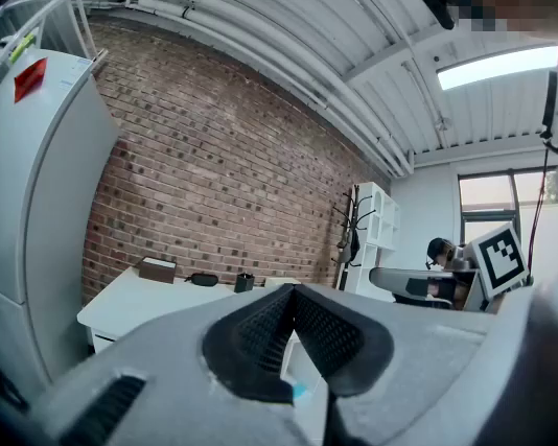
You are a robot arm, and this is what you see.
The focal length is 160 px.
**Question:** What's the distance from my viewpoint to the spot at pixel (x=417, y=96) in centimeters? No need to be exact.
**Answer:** 110

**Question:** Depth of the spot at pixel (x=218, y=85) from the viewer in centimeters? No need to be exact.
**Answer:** 93

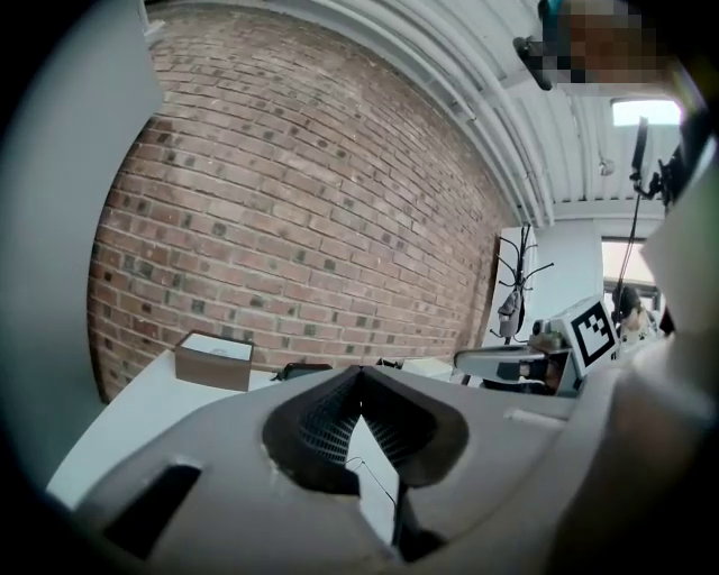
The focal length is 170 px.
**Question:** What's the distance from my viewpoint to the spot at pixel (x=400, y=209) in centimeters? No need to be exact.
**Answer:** 70

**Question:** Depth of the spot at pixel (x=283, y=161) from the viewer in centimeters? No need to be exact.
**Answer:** 45

